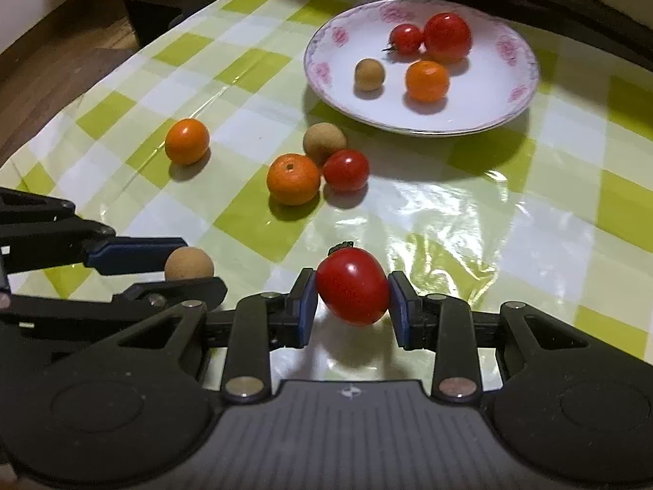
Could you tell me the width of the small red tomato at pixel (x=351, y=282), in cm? roughly 2.6 cm
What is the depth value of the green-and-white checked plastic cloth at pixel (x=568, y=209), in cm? That's 20.8 cm.
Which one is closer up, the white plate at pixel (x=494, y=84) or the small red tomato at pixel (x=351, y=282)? The small red tomato is the nearer one.
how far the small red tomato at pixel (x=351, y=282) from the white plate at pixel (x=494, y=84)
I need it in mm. About 215 mm apart.
